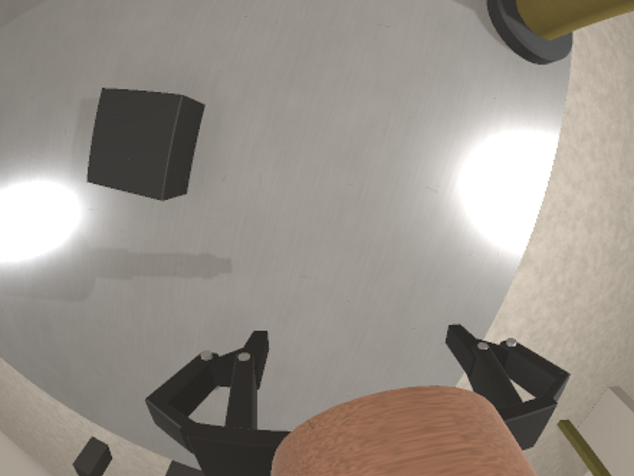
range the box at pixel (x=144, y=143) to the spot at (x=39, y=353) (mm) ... 372
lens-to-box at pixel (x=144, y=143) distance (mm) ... 172
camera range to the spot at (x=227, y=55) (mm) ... 194
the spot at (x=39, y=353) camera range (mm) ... 277
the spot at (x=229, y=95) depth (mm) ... 202
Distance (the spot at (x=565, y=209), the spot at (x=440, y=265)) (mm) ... 1448
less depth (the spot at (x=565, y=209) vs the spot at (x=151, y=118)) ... spot at (x=151, y=118)
